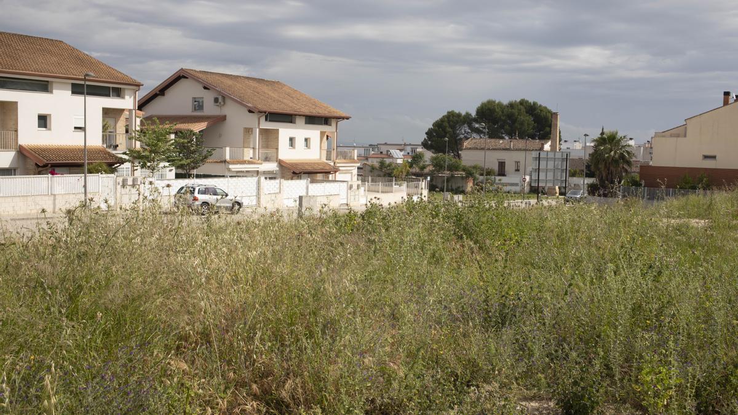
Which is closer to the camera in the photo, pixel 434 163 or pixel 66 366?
pixel 66 366

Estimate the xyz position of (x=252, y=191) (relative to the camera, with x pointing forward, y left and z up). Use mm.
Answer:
(30344, 5447, 747)

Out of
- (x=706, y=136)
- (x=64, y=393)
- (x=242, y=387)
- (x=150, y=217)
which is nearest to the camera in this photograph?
(x=64, y=393)

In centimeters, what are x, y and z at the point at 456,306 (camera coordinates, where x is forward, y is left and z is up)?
(652, -87, -99)

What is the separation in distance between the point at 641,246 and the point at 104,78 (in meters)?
30.6

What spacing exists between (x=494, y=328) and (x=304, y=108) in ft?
135

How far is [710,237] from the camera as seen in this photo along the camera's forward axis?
11109mm

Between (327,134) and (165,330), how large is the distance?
4360cm

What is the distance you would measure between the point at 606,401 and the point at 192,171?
36563 millimetres

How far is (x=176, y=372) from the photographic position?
187 inches

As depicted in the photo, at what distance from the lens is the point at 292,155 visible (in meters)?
45.0

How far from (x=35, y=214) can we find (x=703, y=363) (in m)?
23.6

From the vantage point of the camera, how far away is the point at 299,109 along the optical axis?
4519 cm

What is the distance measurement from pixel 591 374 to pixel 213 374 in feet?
9.34

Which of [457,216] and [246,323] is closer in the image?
[246,323]

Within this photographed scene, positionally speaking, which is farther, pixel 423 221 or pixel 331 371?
pixel 423 221

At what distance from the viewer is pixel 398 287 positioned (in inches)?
265

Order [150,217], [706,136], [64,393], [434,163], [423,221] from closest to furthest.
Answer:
[64,393], [150,217], [423,221], [706,136], [434,163]

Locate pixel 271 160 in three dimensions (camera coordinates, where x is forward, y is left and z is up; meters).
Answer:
(43.06, 6.47, 3.14)

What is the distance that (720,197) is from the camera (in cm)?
1678

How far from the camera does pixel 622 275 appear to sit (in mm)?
7012

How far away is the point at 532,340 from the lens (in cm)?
562

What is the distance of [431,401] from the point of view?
479 cm
